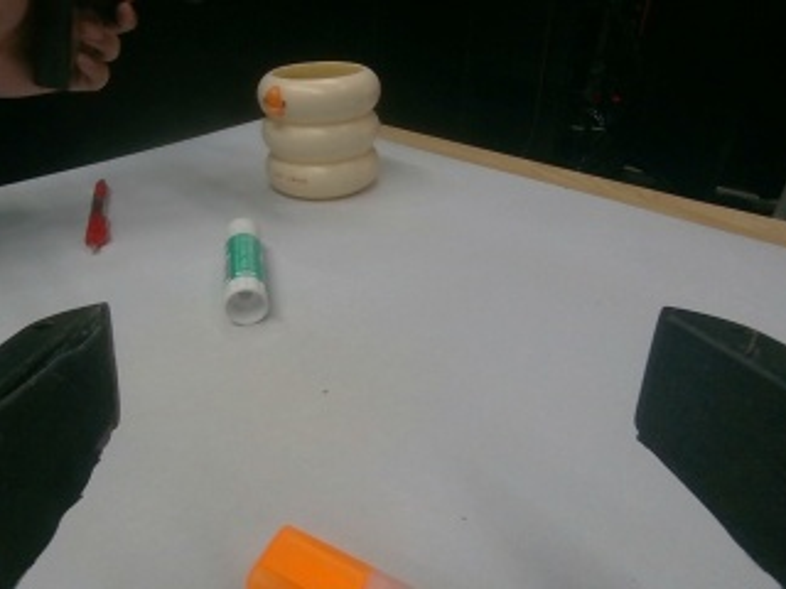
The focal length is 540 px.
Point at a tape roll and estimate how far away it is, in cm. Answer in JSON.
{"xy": [313, 92], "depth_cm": 41.1}
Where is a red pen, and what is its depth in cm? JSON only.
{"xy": [99, 234], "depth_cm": 41.5}
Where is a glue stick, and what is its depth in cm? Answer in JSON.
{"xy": [244, 251], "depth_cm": 33.7}
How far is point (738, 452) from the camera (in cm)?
6.9
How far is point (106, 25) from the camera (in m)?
0.398
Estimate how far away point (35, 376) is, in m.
0.067
